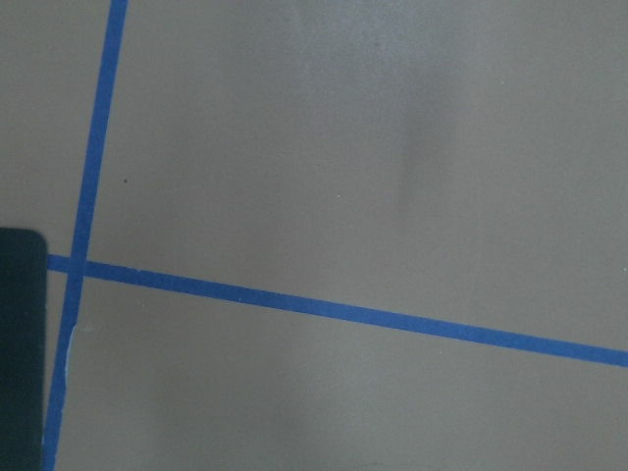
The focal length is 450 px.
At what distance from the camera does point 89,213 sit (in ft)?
0.905

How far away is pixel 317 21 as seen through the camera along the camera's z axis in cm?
27.2

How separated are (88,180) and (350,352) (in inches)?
7.62

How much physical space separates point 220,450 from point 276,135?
0.664 feet

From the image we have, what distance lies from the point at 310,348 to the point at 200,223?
10.4 centimetres

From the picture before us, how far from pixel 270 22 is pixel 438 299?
0.655ft

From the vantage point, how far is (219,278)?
0.923 ft

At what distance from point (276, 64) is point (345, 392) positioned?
0.209 meters

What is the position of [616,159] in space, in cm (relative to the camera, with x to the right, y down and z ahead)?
(19.1, -4.7, 28.4)

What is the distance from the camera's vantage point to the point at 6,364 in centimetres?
27.8

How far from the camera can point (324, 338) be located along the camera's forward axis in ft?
0.939

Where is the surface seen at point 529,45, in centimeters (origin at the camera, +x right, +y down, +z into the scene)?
(13.2, -11.6, 27.8)

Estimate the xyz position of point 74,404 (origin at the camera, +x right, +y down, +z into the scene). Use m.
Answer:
(-0.151, 0.107, 0.283)

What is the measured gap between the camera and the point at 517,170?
0.283 m

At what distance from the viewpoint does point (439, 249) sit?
285 mm

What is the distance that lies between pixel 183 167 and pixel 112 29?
9.1 cm

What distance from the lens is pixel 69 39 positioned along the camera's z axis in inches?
10.58

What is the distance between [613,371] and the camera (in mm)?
295
